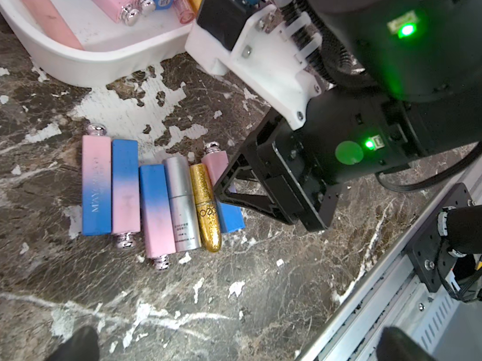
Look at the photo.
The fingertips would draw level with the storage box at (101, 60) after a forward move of 14.1 cm.
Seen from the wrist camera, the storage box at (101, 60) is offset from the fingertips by 8.9 cm left.
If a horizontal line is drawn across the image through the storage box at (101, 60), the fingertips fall below it.
